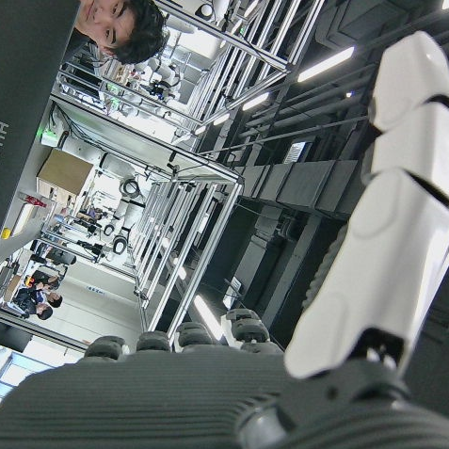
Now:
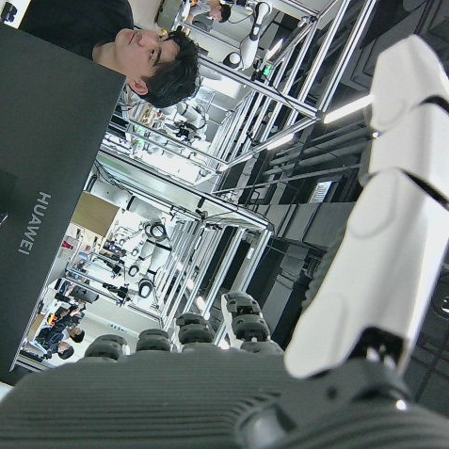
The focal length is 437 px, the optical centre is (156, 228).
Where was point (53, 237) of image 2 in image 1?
[13, 168]
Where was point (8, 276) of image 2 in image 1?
out of view
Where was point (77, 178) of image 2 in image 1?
[34, 107]
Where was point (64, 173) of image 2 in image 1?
[21, 102]
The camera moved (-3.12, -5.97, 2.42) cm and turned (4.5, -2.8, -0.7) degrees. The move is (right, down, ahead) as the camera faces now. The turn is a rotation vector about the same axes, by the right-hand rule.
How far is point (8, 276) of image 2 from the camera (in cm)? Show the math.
Same point in image 1: out of view, so can't triangulate
Depth ≈ 71.5 cm
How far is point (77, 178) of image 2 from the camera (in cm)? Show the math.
Same point in image 1: (34, 107)
Lens distortion: small
Corrected for the turn = (34, 107) rotated by (-4.5, 2.8, 0.7) degrees = (60, 143)
Parallax in y = 143 − 178 = -35 px
Pixels from centre = 143 − 228 = -85 px
Depth = (focal length × move down − pixels from centre × move ahead) / parallax = (437 × (-5.97) − (-85) × 2.42) / (-35) = (-2608.89 − (-205.7)) / (-35) = -2403.19 / (-35) = 68.7 cm
